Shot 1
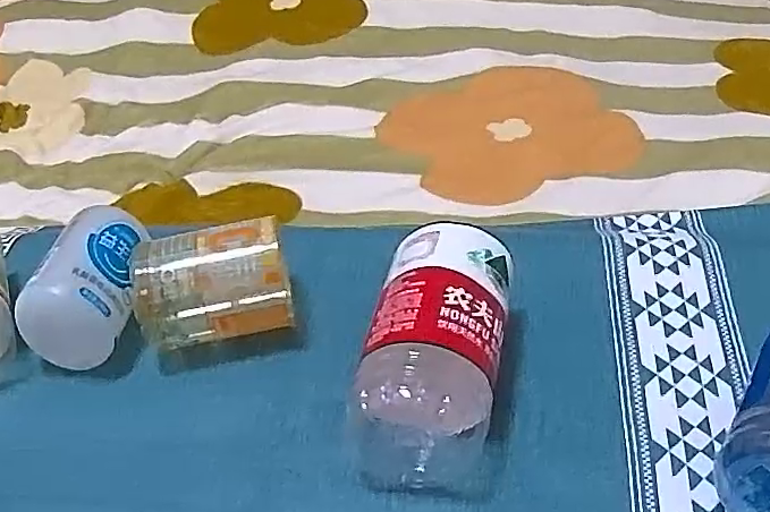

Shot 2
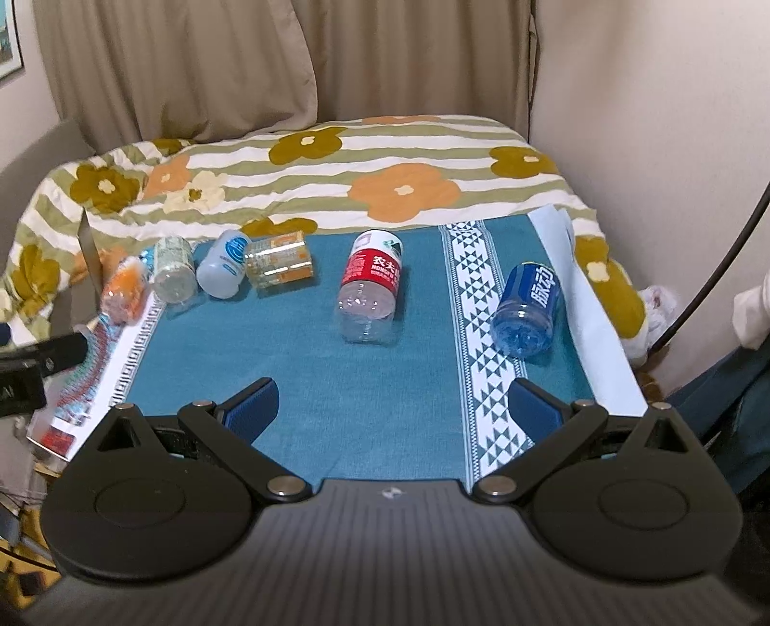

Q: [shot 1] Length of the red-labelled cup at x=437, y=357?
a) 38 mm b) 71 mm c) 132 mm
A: c) 132 mm
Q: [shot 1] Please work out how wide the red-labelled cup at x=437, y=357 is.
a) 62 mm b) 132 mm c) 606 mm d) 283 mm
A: a) 62 mm
